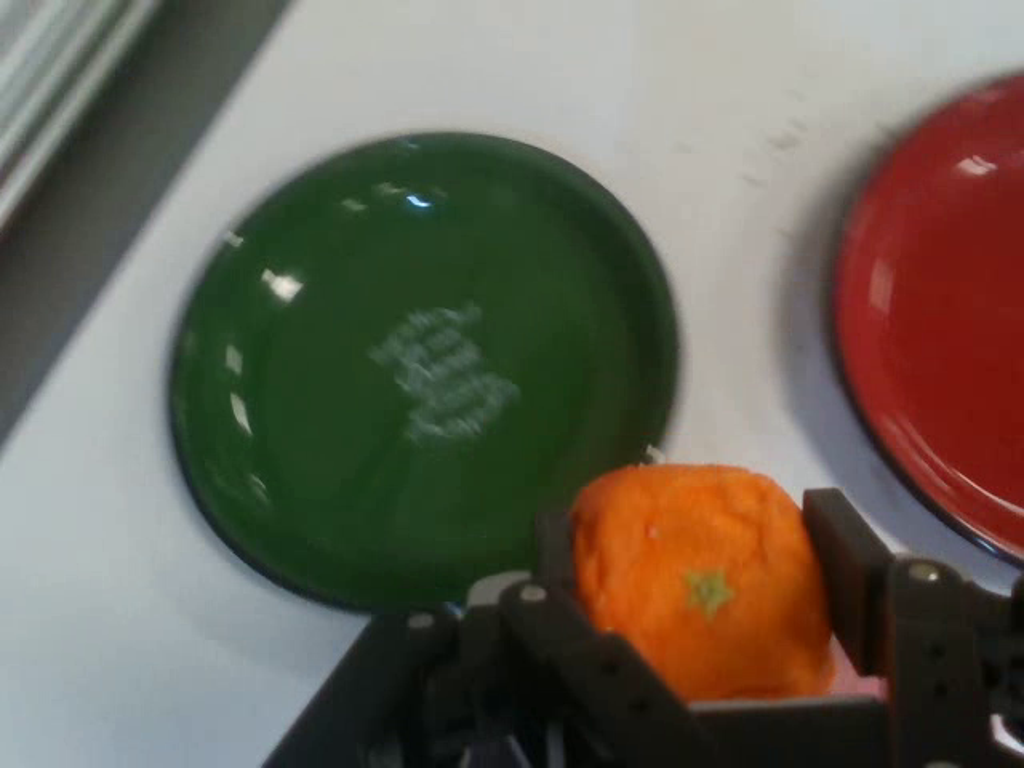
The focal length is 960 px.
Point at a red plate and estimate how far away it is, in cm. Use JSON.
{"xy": [944, 320], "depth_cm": 43.5}
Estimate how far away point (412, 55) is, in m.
0.49
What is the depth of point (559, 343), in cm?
44.2
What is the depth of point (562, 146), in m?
0.47
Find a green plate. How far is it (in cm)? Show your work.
Location: (322, 416)
Edges: (229, 545), (601, 186)
Span in pixels = √((601 − 229)² + (545 − 186)²) = 517 px
True span ≈ 22.6 cm
Depth = focal length × true span ÷ span in pixels = 960 × 22.6 ÷ 517 = 42.0 cm
